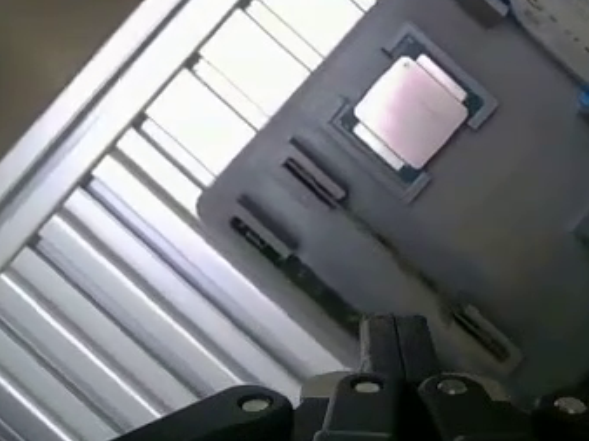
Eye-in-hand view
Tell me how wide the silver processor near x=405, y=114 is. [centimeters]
approx. 5.1 cm
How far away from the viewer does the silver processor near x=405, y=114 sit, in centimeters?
approx. 31.7 cm
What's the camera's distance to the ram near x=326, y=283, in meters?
approx. 0.332 m
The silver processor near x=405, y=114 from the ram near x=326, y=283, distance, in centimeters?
approx. 9.1 cm
